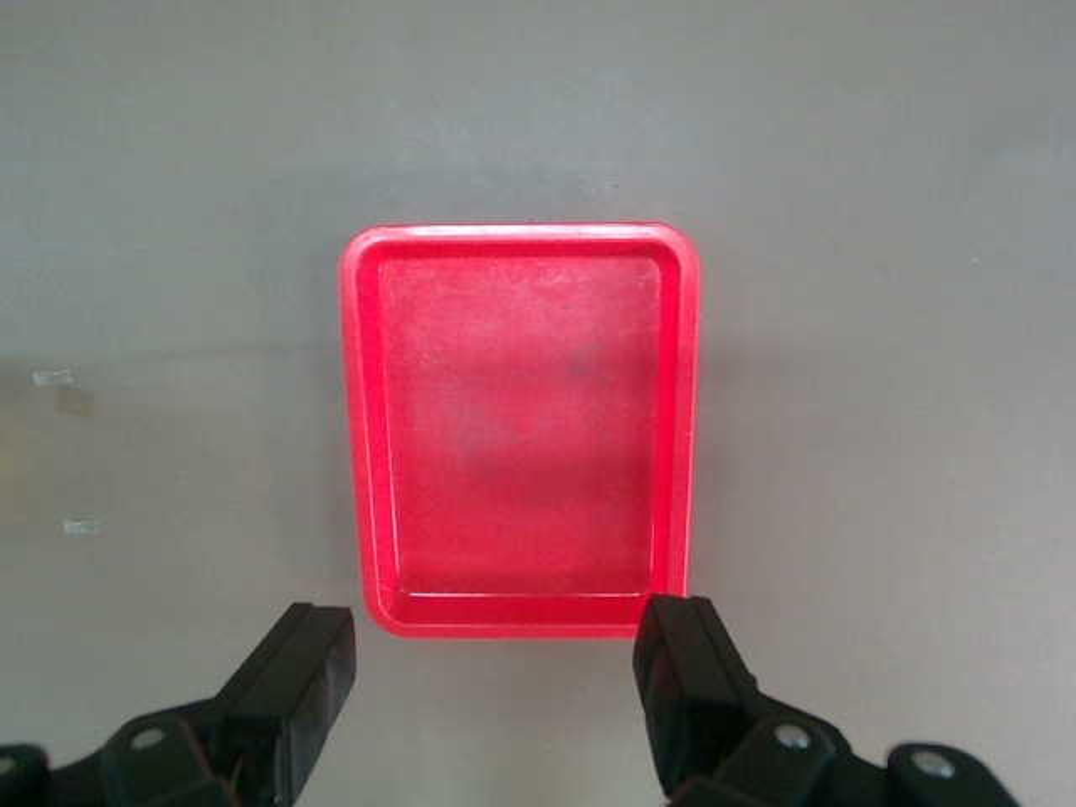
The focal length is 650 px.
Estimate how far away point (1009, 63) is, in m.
0.463
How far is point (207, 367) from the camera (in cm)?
52.7
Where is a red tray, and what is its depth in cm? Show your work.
Location: (522, 357)
Edge pixels: (518, 226), (518, 636)
Size in pixels = 636 - 226 = 410 px
Real size: about 33.1 cm
Depth = focal length * real size / size in pixels = 650 * 33.1 / 410 = 52.5 cm
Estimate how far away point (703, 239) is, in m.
0.495
